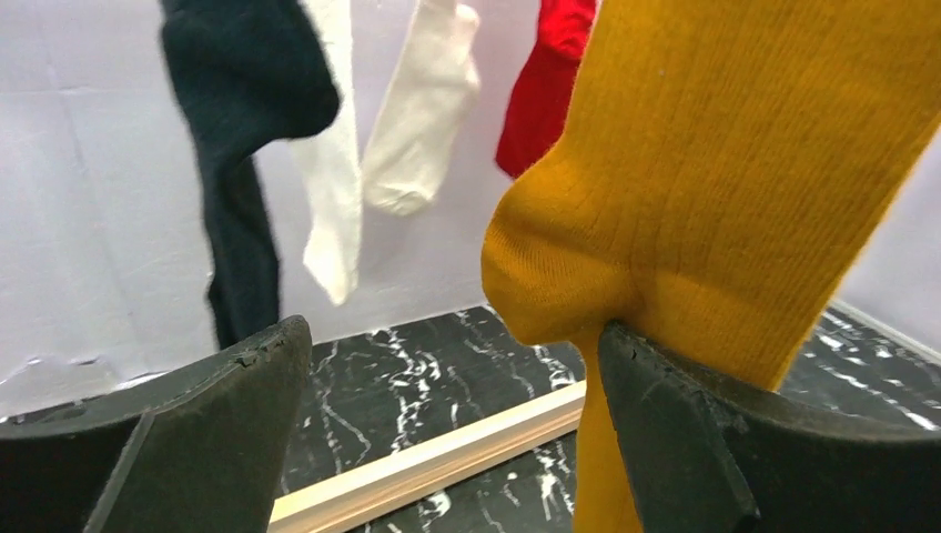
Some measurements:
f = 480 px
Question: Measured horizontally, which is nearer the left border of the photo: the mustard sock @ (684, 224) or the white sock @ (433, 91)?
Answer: The white sock.

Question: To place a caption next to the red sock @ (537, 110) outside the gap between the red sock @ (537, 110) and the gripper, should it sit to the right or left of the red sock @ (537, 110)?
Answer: Right.

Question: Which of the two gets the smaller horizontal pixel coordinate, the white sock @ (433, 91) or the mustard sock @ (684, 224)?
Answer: The white sock.

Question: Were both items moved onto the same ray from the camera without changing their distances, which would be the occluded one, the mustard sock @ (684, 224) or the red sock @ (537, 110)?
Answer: The red sock.

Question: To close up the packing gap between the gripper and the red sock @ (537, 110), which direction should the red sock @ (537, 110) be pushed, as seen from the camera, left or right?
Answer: Left.

